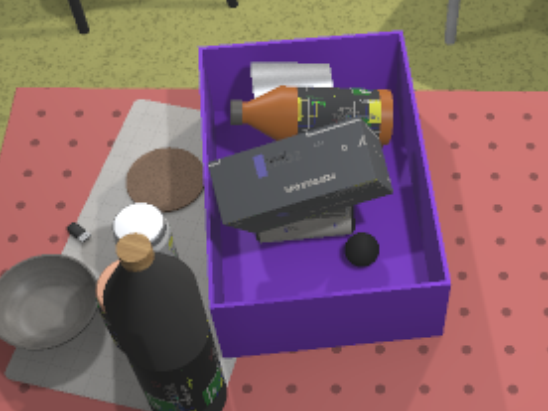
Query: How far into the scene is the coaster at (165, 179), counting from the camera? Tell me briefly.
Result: Estimated at 1.27 m.
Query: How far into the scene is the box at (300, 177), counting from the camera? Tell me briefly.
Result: Estimated at 0.99 m.
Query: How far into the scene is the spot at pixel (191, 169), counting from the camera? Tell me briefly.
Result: Estimated at 1.27 m.
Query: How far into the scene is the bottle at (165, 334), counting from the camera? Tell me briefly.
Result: Estimated at 0.88 m.
